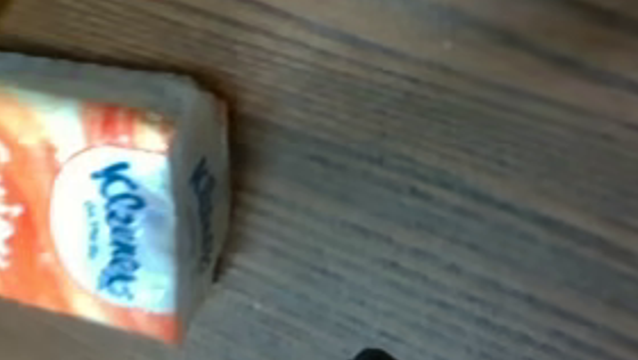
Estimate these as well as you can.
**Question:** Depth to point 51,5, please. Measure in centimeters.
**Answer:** 15.6 centimeters.

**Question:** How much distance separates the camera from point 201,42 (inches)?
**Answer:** 5.9 inches.

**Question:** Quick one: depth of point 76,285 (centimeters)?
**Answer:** 14.7 centimeters.

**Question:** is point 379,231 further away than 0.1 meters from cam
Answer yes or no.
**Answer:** Yes.

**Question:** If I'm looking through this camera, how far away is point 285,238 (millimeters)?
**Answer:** 163 millimeters.

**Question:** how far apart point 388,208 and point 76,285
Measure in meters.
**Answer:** 0.065 meters.

